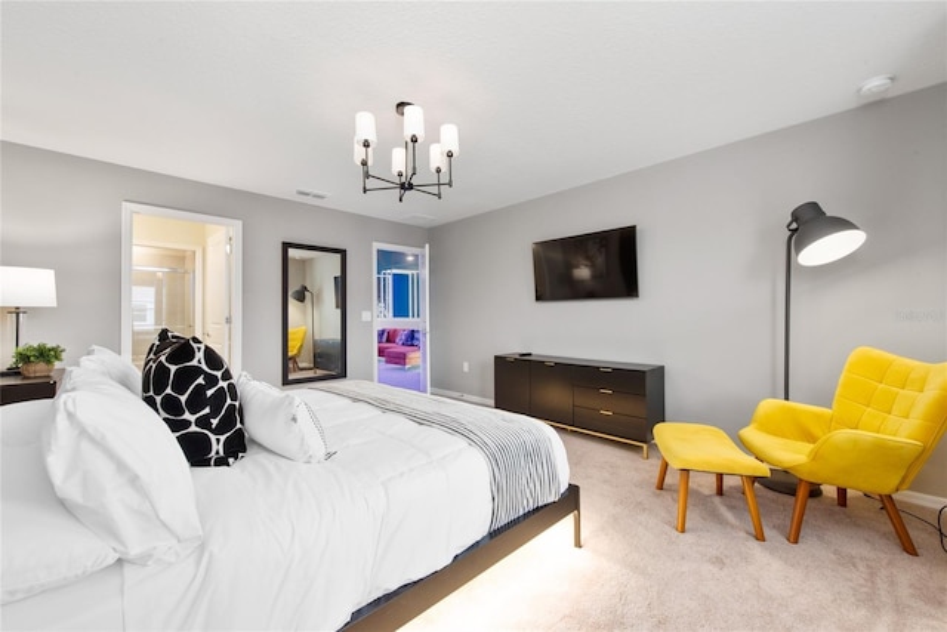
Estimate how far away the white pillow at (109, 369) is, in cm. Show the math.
Endpoints: (79, 358), (141, 390)
Real span ≈ 30.2 cm
Span in pixels = √((141 − 79)² + (390 − 358)²) = 70 px
Focal length ≈ 400 px
Depth = focal length × real span / span in pixels = 400 × 30.2 / 70 = 172.6 cm
